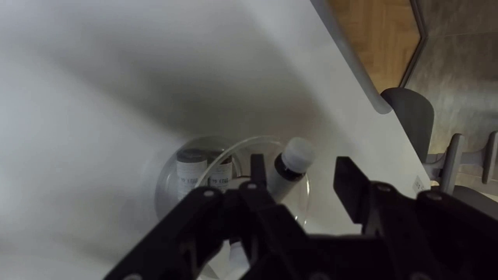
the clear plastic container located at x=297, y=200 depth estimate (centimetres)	35.0
